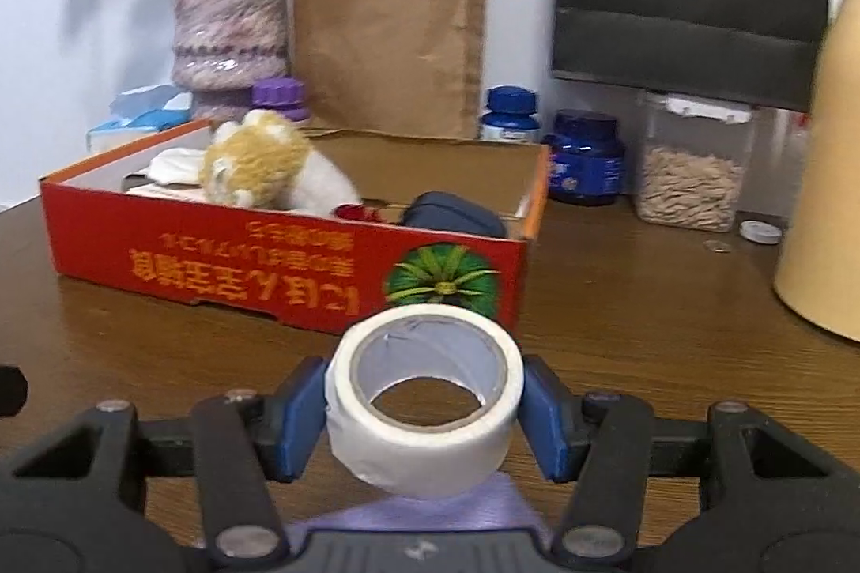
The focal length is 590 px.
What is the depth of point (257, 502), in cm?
6.4
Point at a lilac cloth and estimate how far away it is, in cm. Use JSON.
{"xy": [489, 507], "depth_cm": 20.1}
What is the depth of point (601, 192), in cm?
55.2
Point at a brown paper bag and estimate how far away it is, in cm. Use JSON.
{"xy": [388, 4], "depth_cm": 55.3}
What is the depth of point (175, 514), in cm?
19.0
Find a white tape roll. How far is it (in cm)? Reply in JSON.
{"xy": [405, 343], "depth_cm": 15.0}
